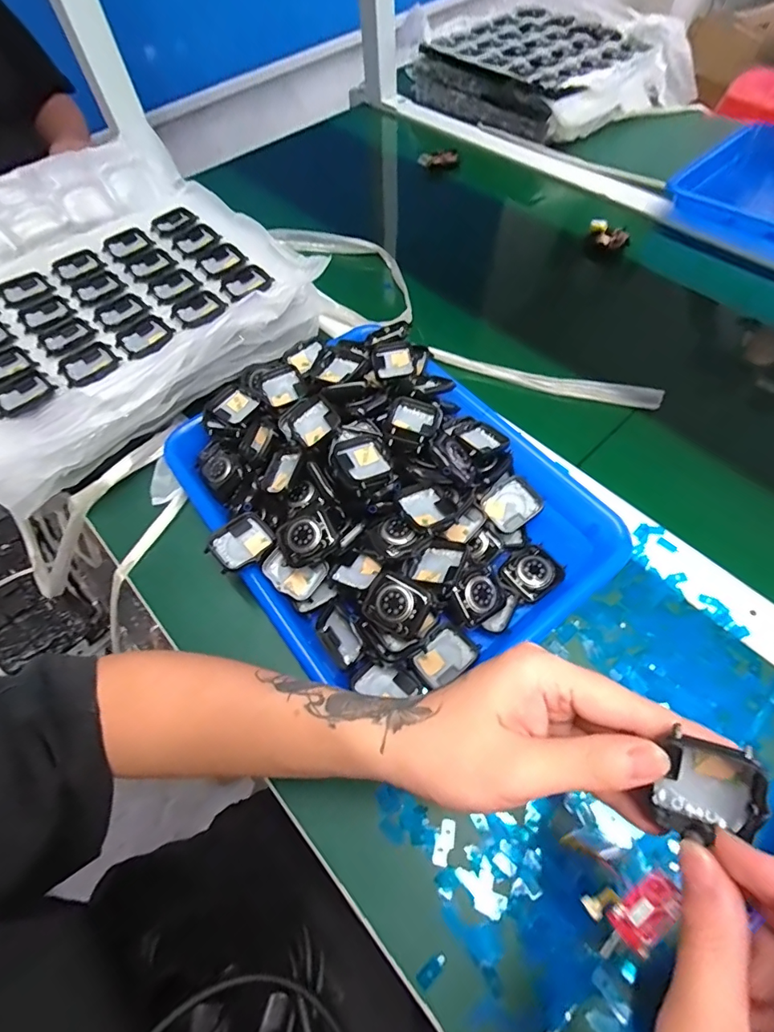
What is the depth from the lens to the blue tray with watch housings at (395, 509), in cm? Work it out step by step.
Edge pixels: (273, 360), (505, 649)
True span parallel to the image plane ≈ 29.7 cm
Span in the image = sqrt((505 - 273)^2 + (649 - 360)^2) = 371 px
Focal length ≈ 460 px
Distance = focal length * true span / span in the image = 460 * 29.7 / 371 = 36.8 cm
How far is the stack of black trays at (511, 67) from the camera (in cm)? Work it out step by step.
Edge pixels: (408, 77), (641, 47)
True span parallel to the image plane ≈ 38.3 cm
Span in the image = sqrt((641 - 408)^2 + (77 - 47)^2) = 235 px
Distance = focal length * true span / span in the image = 460 * 38.3 / 235 = 75.0 cm
